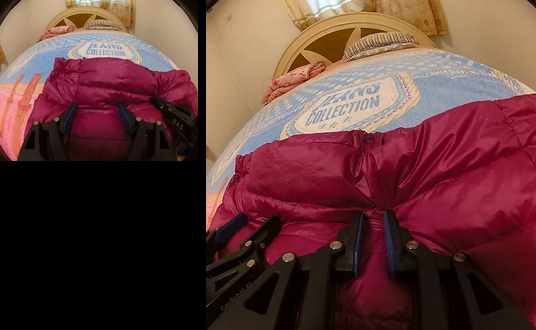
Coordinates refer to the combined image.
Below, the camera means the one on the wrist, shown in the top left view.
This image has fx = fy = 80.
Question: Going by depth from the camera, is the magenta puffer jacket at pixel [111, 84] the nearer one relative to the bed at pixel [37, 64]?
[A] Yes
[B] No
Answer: A

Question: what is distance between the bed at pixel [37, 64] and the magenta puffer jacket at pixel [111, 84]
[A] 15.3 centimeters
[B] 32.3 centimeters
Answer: B

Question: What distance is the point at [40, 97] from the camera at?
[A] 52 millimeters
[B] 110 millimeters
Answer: B

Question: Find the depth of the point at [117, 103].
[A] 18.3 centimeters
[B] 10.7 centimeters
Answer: B

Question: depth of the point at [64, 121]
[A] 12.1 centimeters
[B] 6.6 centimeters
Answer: B

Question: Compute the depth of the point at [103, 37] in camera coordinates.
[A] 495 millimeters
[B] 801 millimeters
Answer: A

